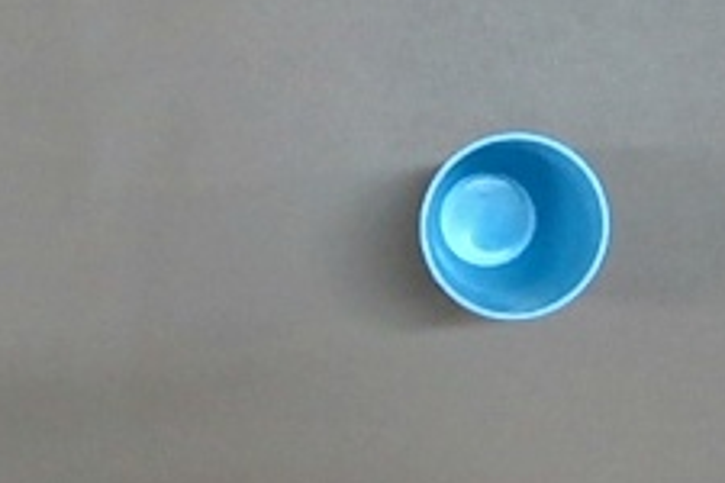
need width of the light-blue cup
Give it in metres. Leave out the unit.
0.094
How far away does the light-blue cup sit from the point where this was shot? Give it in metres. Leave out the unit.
0.627
